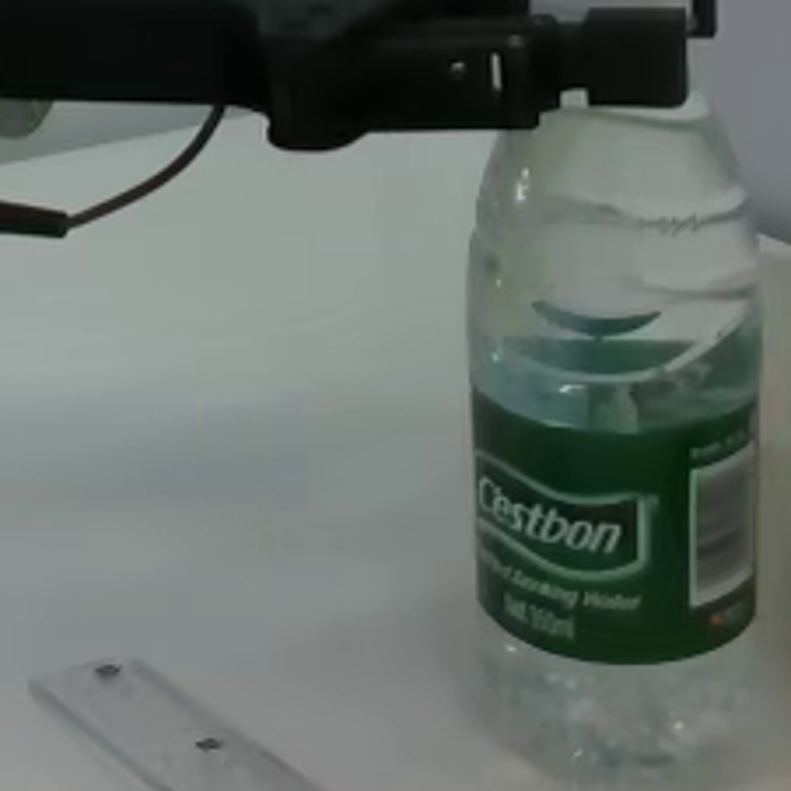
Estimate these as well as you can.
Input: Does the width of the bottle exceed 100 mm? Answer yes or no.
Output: no
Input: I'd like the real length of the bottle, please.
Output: about 146 mm
